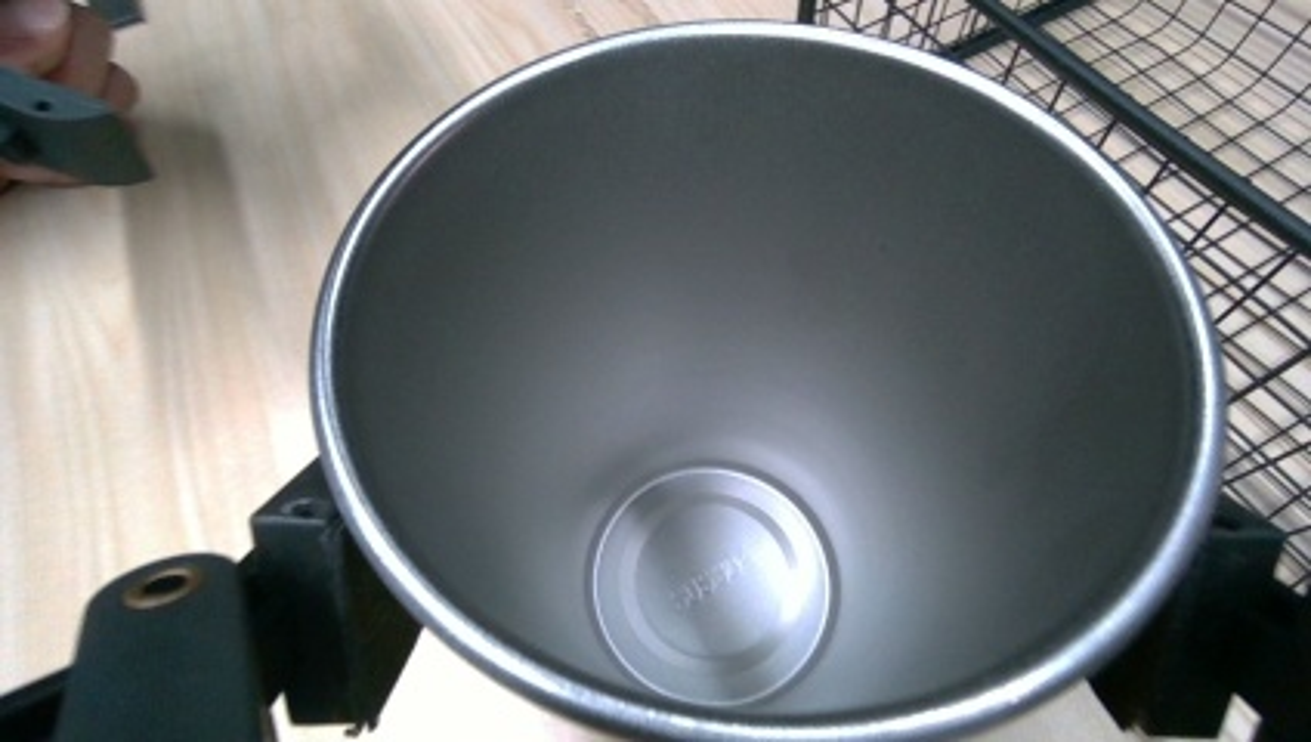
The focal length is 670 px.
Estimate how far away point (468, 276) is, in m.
0.077
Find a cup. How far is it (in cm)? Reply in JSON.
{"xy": [759, 384], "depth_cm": 12.2}
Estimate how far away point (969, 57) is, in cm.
25.0
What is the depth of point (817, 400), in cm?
11.4
